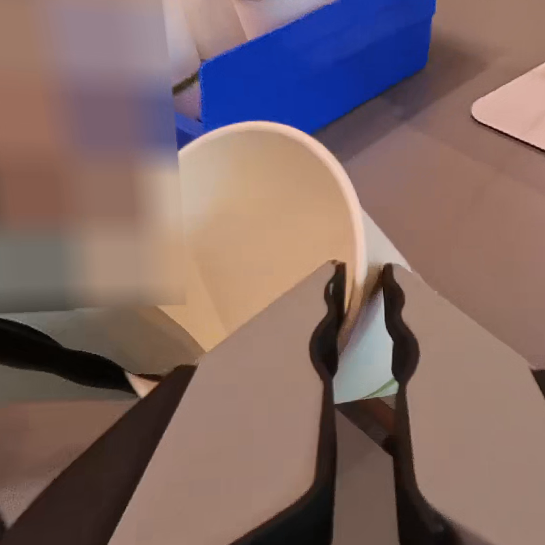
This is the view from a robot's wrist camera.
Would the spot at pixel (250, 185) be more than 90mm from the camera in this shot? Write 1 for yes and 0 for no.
1
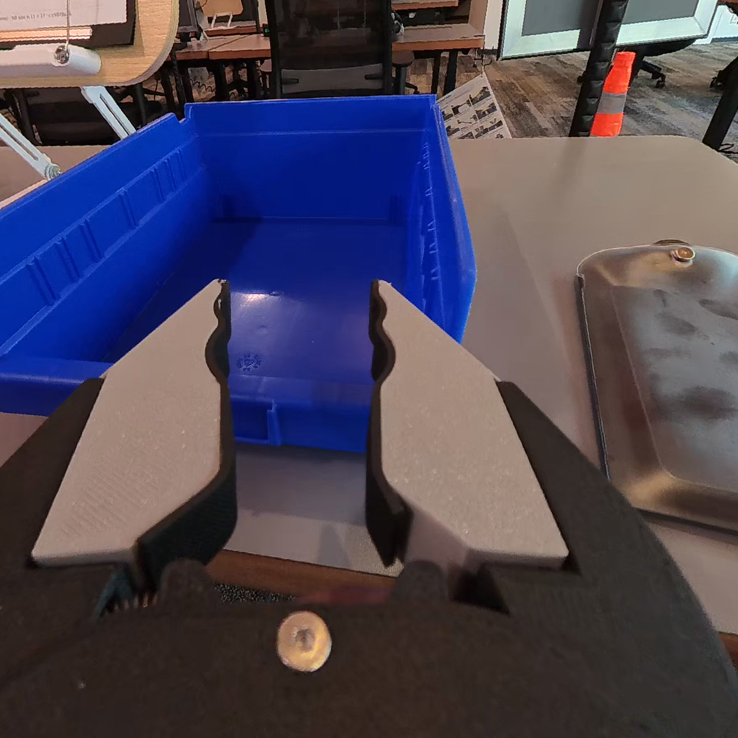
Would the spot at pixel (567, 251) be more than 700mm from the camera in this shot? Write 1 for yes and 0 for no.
0
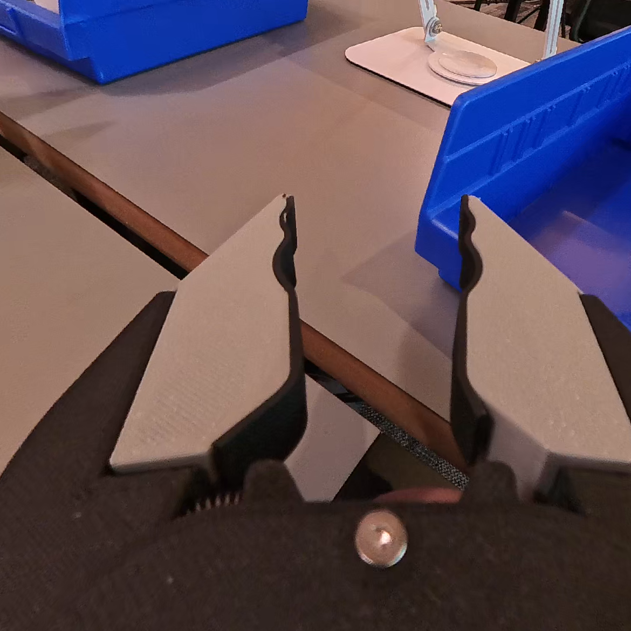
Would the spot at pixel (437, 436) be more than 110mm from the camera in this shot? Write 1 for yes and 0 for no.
1
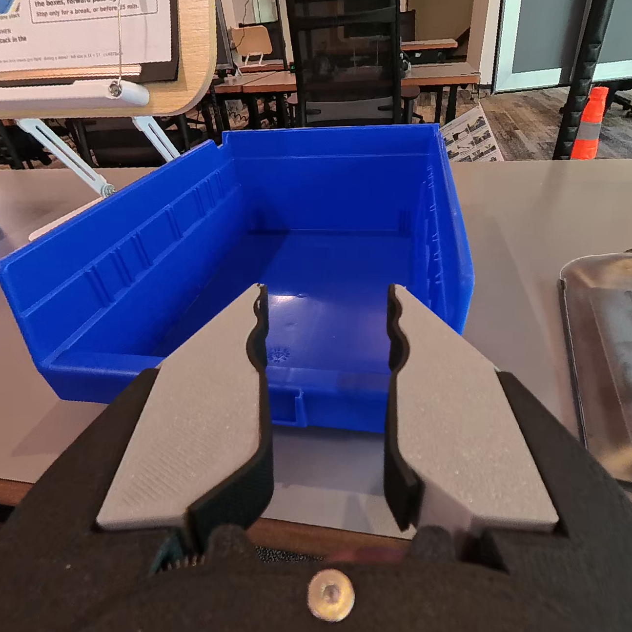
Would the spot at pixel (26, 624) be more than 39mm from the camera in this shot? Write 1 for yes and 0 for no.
1
